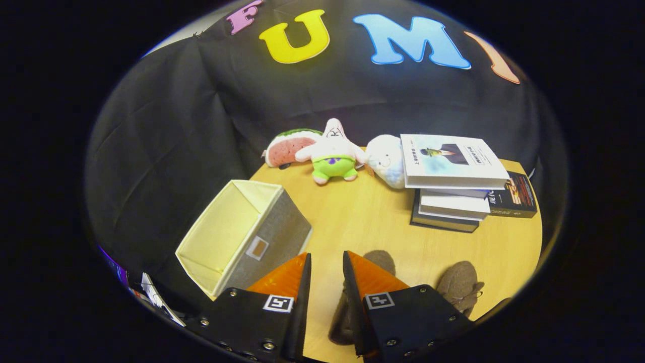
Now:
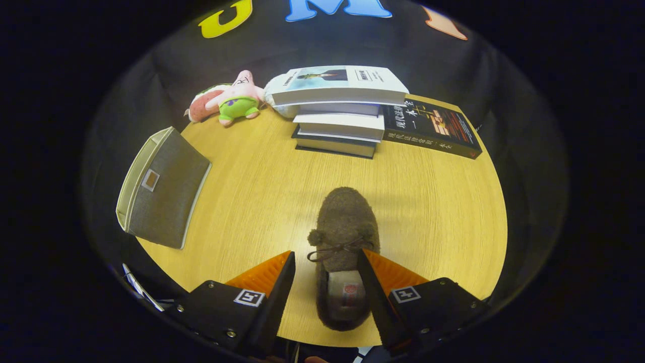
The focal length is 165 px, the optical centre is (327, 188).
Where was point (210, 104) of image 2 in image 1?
[302, 154]
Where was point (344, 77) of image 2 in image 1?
[464, 159]
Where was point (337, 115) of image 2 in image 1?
[456, 197]
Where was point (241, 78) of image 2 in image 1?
[333, 129]
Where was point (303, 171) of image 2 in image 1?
[421, 248]
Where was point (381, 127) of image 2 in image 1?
[487, 210]
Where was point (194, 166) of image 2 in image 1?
[299, 231]
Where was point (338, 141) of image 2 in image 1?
[454, 222]
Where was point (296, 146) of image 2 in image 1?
[410, 221]
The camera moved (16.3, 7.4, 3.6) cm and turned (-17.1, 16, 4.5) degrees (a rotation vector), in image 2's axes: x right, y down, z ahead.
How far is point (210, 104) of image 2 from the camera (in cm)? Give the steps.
In image 1: (302, 154)
Lens distortion: too large to triangulate
Depth ≈ 38.1 cm
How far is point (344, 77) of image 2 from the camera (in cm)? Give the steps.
In image 1: (464, 159)
Lens distortion: too large to triangulate
Depth ≈ 24.6 cm
